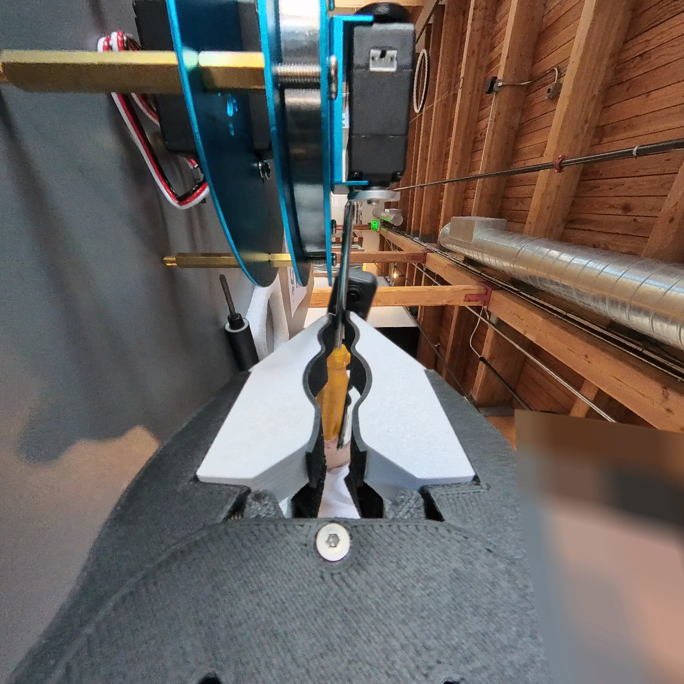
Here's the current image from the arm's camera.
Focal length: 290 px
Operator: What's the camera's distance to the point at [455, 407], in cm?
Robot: Around 8.2cm
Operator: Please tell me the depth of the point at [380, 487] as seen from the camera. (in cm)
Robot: Around 7.2cm
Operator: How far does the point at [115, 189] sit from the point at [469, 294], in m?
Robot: Around 3.309m
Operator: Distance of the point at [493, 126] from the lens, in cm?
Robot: Around 337.8cm
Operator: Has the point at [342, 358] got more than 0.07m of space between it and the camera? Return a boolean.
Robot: True
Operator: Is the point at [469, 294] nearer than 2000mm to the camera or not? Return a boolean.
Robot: False
